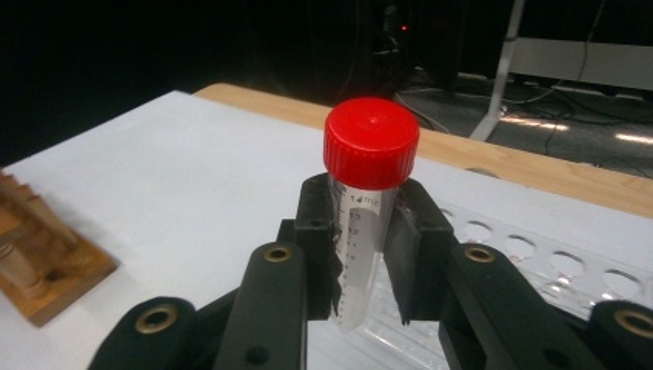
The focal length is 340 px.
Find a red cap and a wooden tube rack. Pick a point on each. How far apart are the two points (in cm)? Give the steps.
Red cap: pixel (373, 127), depth ≈ 6.0 cm
Wooden tube rack: pixel (53, 264), depth ≈ 29.0 cm
Difference across the image ≈ 25.9 cm
Depth difference = 29.0 − 6.0 = 23.0 cm
Distance = √(difference across the image² + depth difference²) = √(25.9² + 23.0²) = 34.6 cm
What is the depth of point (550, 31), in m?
1.578
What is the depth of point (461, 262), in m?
0.066
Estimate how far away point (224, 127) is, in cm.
49.6
